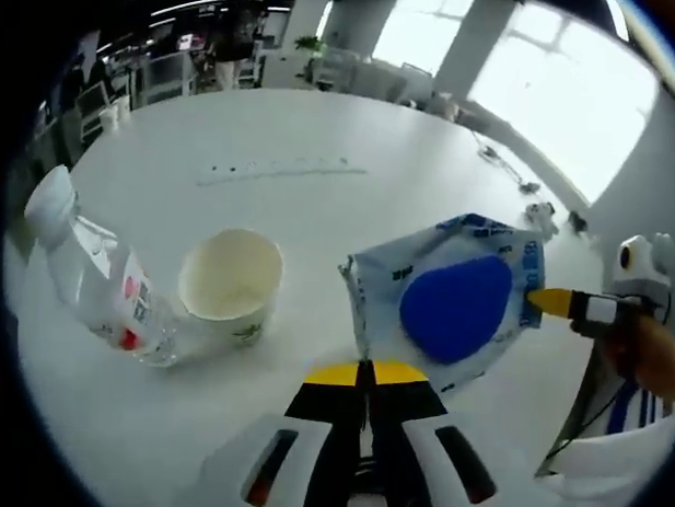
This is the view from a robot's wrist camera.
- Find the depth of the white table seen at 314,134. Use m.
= 0.464
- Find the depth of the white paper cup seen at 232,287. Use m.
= 0.189
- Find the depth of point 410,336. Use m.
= 0.135
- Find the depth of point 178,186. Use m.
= 0.282
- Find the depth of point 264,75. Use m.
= 2.025
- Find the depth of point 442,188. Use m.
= 0.445
